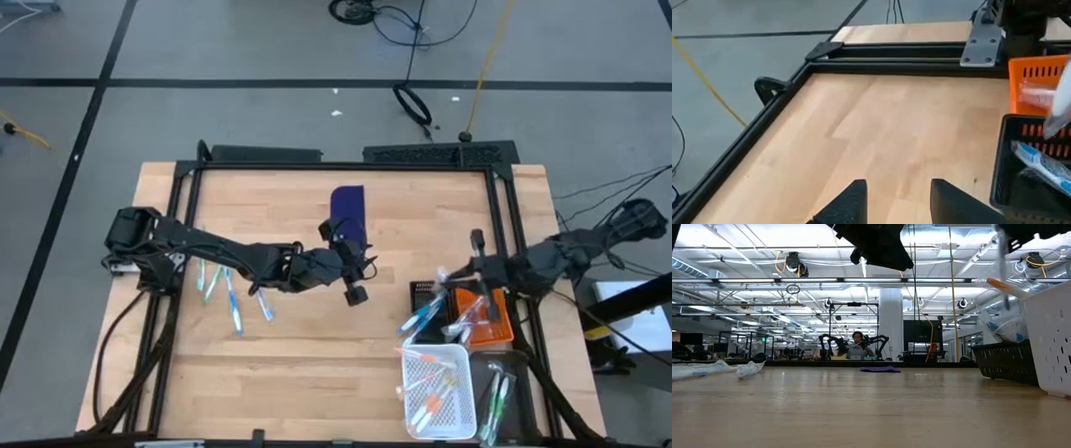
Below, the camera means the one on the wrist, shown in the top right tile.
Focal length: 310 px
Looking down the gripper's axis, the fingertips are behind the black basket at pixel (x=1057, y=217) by 12 cm.
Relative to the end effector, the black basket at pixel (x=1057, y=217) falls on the right.
